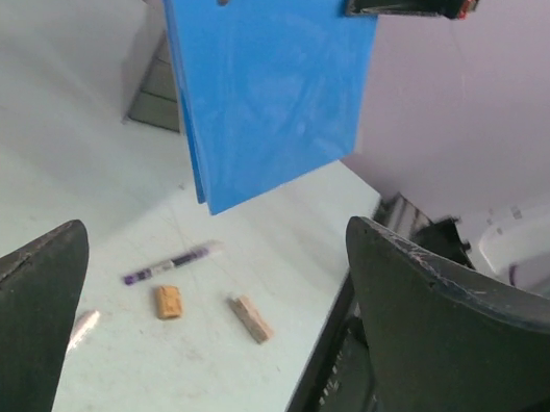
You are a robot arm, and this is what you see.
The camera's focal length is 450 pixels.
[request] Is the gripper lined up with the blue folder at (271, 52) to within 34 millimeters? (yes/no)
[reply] no
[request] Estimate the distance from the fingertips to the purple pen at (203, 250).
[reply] around 395 millimeters
